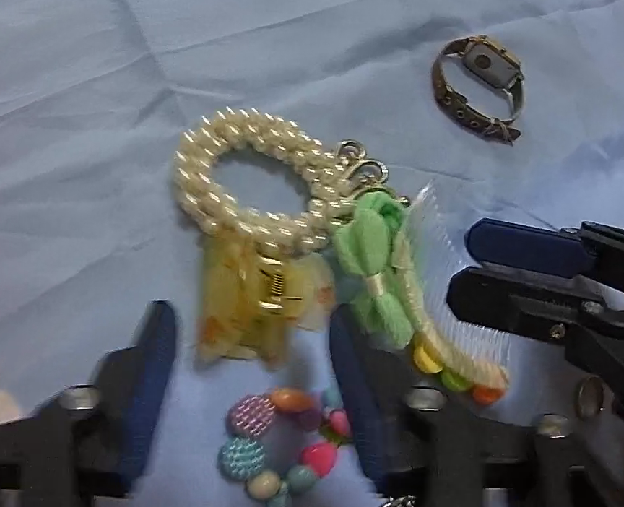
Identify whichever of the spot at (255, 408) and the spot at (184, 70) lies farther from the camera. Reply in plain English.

It would be the spot at (184, 70).

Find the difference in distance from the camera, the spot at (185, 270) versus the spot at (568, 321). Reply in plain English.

The spot at (185, 270) is 23 mm farther back.

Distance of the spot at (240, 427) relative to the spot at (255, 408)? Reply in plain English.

My estimate is 7 mm.

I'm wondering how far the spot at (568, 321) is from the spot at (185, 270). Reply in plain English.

121 mm or so.

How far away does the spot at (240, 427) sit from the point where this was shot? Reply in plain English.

That's 125 mm.

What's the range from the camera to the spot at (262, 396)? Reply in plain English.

Somewhere near 130 mm.

